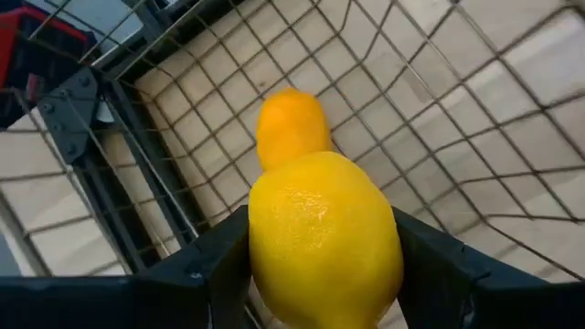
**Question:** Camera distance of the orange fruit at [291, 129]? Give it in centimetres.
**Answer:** 18 cm

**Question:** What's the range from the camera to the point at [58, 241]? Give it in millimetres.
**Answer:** 275 mm

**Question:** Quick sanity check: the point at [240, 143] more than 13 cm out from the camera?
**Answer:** yes

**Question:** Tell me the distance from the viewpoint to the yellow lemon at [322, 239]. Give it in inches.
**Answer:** 3 in

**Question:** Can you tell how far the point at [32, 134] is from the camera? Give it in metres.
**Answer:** 0.28 m

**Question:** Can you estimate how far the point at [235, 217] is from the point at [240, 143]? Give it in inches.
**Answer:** 6 in

